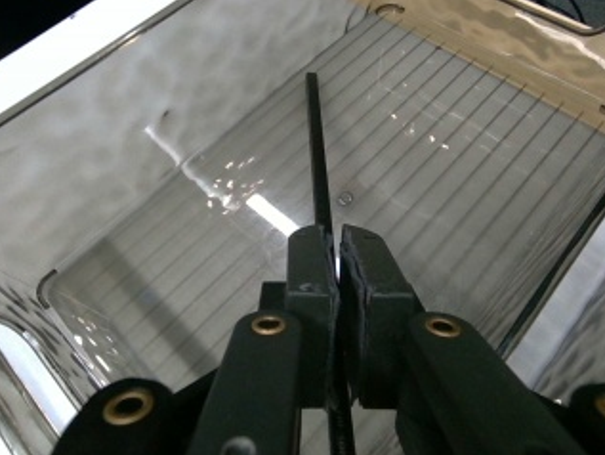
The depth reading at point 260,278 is 18.1 cm.
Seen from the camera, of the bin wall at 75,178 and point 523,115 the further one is point 523,115.
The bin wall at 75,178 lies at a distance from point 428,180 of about 15.6 cm.
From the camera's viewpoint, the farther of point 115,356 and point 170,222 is point 170,222.
